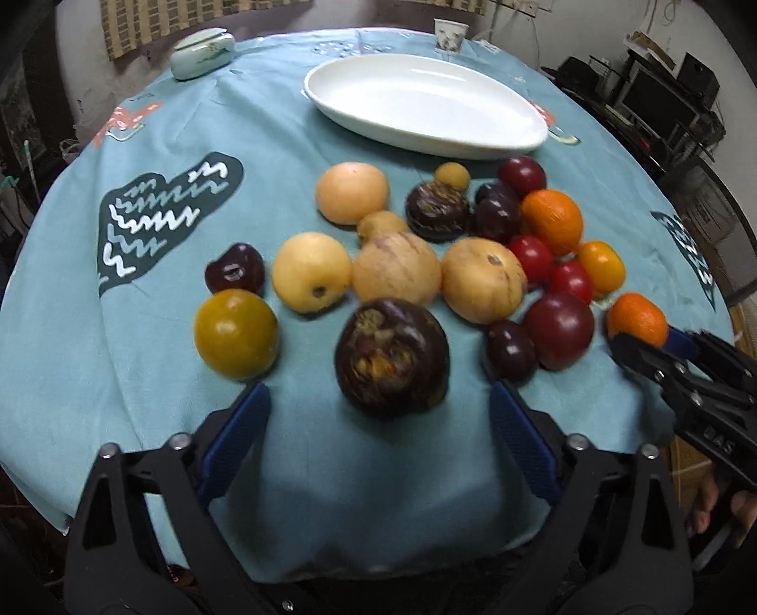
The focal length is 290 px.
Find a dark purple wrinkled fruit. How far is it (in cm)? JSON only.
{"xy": [392, 349], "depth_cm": 9.9}
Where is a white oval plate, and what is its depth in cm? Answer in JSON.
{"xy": [416, 103], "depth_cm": 26.3}
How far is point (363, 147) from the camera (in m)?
0.21
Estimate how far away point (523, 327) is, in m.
0.13
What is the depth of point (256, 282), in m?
0.14
